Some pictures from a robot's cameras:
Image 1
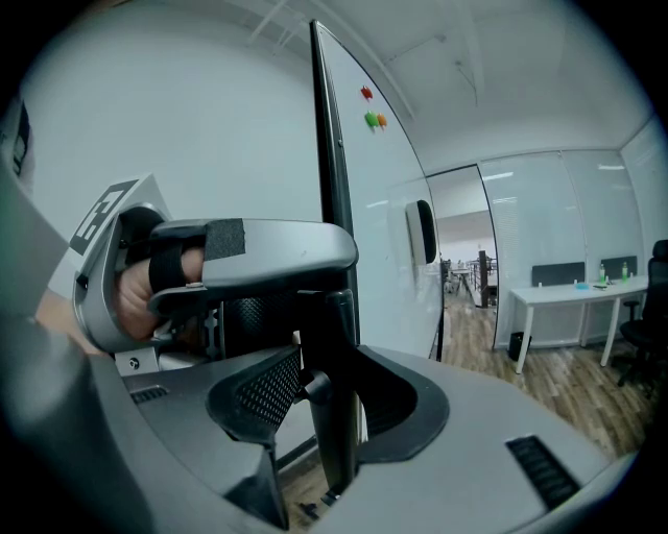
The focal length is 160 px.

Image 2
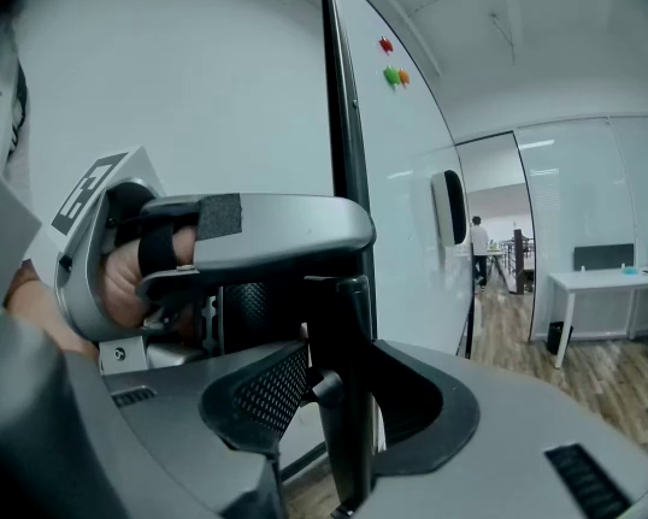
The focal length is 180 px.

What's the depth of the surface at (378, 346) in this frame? Estimated at 8.6 cm.
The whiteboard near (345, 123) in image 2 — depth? 8.8 cm.
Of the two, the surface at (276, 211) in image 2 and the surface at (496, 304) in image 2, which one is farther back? The surface at (496, 304) in image 2, it's more distant.
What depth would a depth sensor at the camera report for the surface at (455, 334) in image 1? Roughly 194.1 cm.
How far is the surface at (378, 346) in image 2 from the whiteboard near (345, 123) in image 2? Around 12.4 cm.
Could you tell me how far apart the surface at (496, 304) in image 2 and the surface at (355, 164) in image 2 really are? The distance is about 364.2 cm.
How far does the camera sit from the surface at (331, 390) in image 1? Looks like 8.6 cm.
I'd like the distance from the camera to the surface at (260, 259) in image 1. It's about 6.1 cm away.
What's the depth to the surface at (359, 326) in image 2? I'd say 8.3 cm.
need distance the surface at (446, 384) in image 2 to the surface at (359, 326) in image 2 It's about 4.4 cm.
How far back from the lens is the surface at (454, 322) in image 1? About 232.3 cm.
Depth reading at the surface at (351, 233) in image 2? Its depth is about 7.3 cm.
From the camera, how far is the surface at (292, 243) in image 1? Maybe 6.8 cm.
